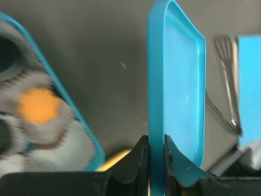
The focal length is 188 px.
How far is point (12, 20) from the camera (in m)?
0.167
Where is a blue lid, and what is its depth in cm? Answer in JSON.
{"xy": [177, 72], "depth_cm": 18.1}
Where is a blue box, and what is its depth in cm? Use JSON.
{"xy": [90, 144], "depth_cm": 25.0}
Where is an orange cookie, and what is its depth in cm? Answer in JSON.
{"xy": [40, 106], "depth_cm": 21.4}
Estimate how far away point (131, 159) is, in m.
0.094
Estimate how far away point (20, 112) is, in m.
0.203
